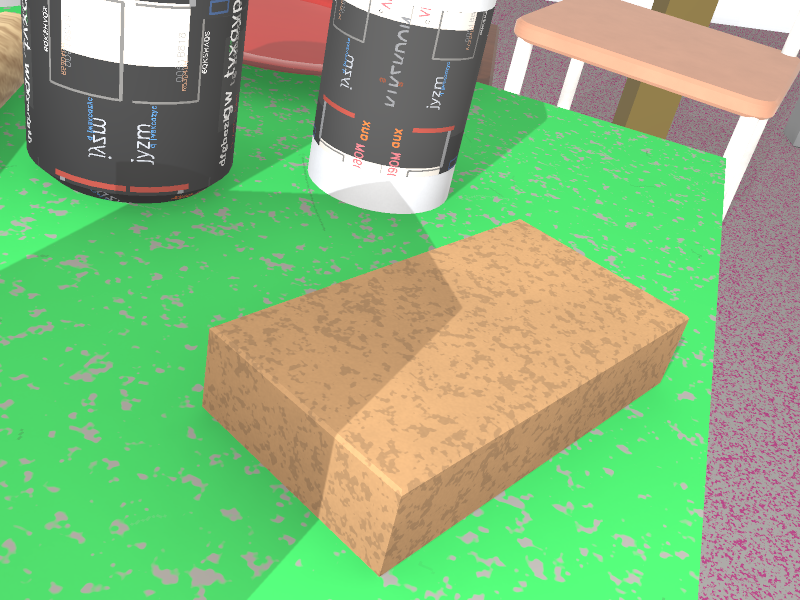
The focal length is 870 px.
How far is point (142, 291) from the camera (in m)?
0.245
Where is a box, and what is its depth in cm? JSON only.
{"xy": [434, 381], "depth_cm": 19.5}
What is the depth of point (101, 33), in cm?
24.8
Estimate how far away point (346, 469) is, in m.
0.174
